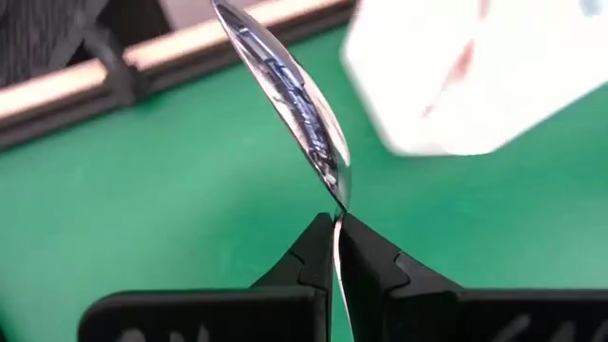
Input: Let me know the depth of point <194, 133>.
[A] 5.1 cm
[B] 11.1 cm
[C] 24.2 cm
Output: [C] 24.2 cm
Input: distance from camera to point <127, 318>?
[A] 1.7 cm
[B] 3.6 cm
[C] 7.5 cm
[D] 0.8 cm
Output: [B] 3.6 cm
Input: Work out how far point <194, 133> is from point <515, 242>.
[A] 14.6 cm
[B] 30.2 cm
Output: [B] 30.2 cm
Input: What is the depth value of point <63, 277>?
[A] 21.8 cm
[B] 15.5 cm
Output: [A] 21.8 cm
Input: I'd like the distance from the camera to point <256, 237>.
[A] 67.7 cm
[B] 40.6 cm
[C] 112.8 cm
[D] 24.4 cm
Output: [D] 24.4 cm
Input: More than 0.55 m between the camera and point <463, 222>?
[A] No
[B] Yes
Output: [A] No
